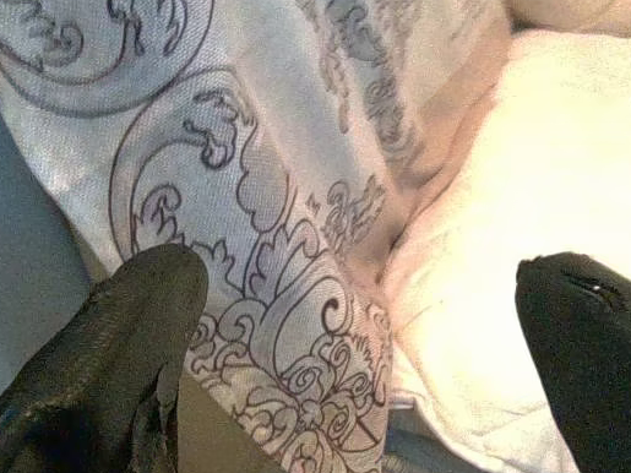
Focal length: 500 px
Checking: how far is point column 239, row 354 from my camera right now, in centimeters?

Close to 24.2 cm.

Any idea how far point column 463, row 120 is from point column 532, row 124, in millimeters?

Roughly 100 mm.

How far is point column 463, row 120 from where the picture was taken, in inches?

That's 27.9 in.

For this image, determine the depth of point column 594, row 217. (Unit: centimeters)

50.5 cm from the camera.

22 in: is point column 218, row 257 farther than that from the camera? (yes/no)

No.

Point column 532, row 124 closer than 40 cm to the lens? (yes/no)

No.

